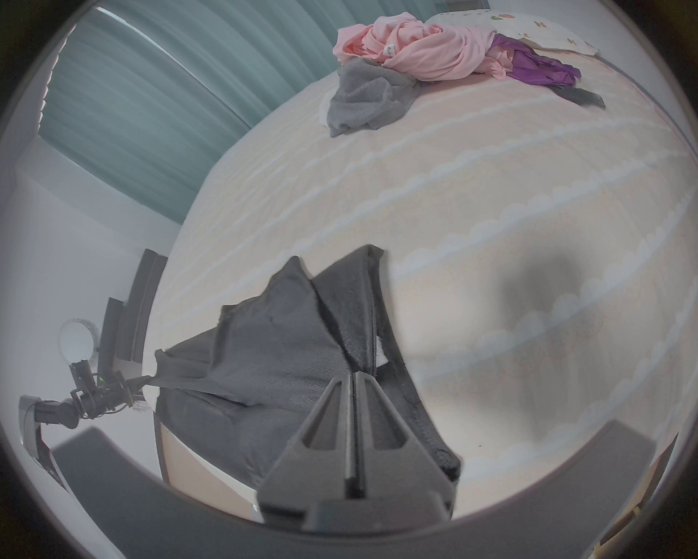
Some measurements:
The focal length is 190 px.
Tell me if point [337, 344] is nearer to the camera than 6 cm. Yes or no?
no

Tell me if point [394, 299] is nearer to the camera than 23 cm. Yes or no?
yes

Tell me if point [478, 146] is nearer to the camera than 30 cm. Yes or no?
yes

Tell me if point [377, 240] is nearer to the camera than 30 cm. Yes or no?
yes

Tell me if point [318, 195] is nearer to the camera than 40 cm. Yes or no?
yes

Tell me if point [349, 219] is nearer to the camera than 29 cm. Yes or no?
yes

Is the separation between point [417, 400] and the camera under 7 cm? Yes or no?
no

